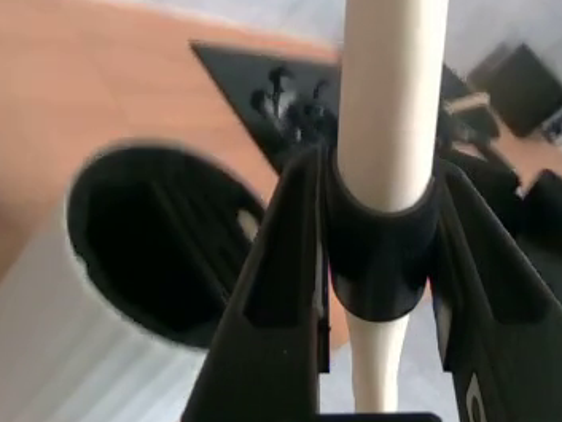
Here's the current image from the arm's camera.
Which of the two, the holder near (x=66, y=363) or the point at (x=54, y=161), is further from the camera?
The point at (x=54, y=161).
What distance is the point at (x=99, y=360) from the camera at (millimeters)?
The depth is 293 mm.
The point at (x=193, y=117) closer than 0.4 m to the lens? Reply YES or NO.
NO
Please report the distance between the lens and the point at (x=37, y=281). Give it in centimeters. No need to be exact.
Roughly 28 cm.
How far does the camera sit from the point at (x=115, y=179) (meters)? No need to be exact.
Roughly 0.30 m.
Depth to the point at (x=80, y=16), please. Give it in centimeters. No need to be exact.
Its depth is about 68 cm.
